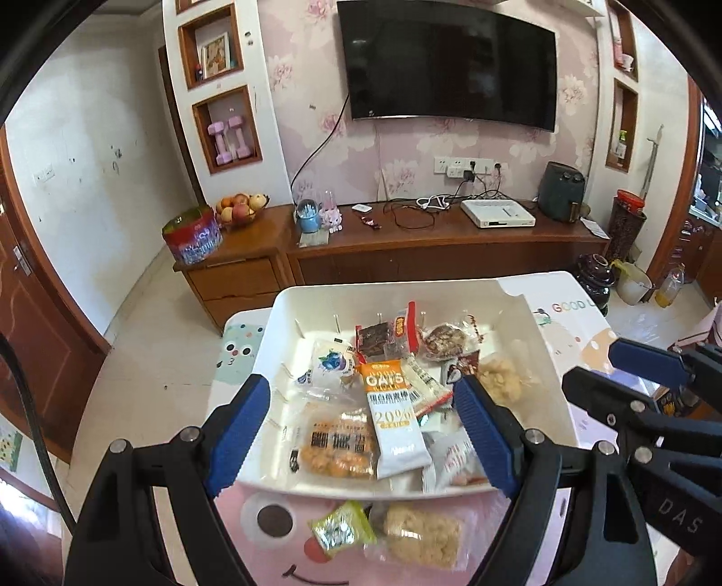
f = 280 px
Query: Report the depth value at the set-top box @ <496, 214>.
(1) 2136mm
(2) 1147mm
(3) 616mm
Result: (2)
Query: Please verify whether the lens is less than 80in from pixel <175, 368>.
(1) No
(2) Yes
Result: (2)
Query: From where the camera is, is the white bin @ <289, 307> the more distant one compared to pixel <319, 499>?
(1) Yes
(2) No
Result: (1)
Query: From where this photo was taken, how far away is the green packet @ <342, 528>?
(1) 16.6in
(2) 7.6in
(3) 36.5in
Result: (2)
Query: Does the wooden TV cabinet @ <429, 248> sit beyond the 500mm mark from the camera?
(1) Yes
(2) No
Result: (1)
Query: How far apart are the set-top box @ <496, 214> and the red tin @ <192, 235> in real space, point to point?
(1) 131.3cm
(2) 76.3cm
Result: (1)
